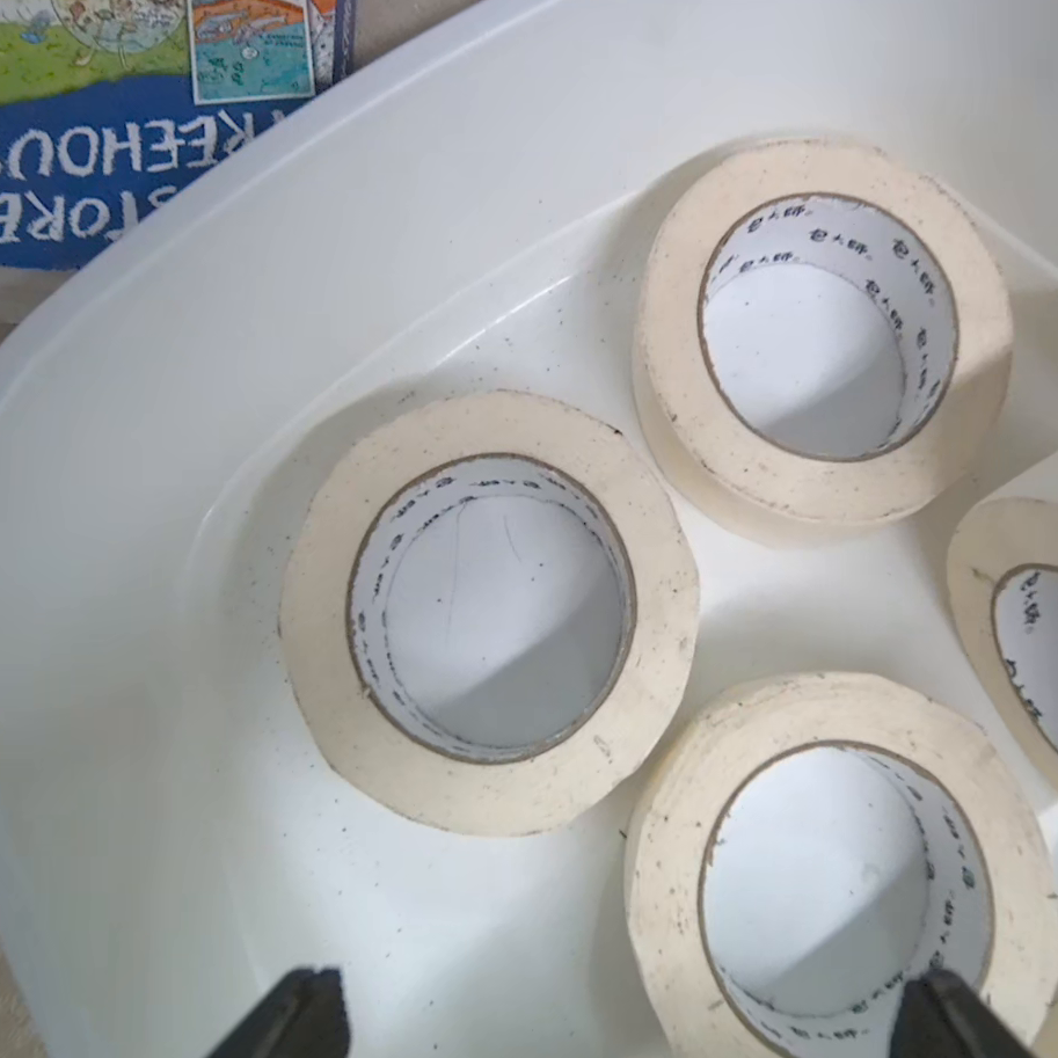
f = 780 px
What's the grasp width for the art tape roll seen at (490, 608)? Something like 0.113 m.
